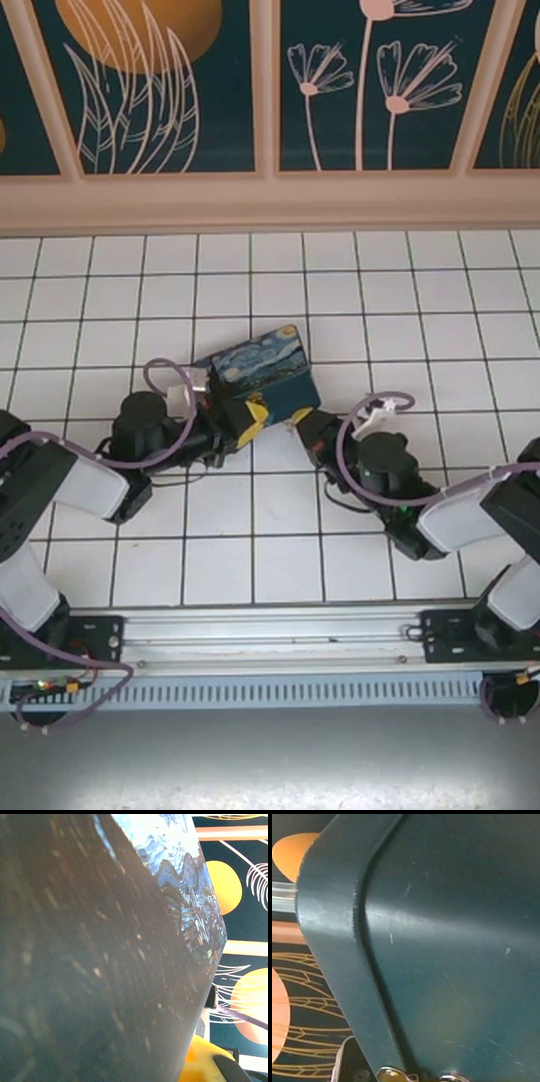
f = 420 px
Please tell me the depth of the padlock at pixel (401,1080) as seen from the camera.
11.5 cm
Of pixel (399,870) and pixel (305,1020), which sits deeper in the scene?
Pixel (305,1020)
Between the box at pixel (512,904) and the padlock at pixel (401,1080), what's the distance?
6.4 cm
Give me the range from the camera to the box at pixel (512,904).
7.2 cm
Measure how far pixel (401,994) and pixel (394,930) are from each other.
1.8 cm
How distant is pixel (402,838) from pixel (305,1020)?
72.4 cm
Can you tell how far pixel (394,930) is from the camera?
7.7 cm
Distance of pixel (315,1080) relative to pixel (399,870)?
70.2 cm
